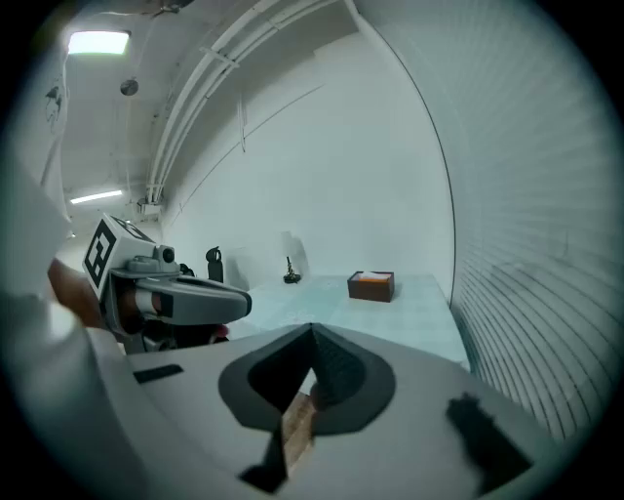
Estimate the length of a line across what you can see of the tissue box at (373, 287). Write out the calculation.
Real size ≈ 20.9 cm
Endpoints: (348, 287), (394, 287)
Size in the image = 394 - 348 = 46 px
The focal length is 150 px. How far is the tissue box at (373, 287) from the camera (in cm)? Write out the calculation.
Depth = focal length · real size / size in the image = 150 · 20.9 / 46 = 68.2 cm
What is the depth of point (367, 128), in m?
0.726
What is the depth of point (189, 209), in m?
2.018
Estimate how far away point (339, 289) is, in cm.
81.5
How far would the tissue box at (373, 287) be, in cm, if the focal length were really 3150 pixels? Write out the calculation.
Depth = focal length · real size / size in the image = 3150 · 20.9 / 46 = 1431.2 cm
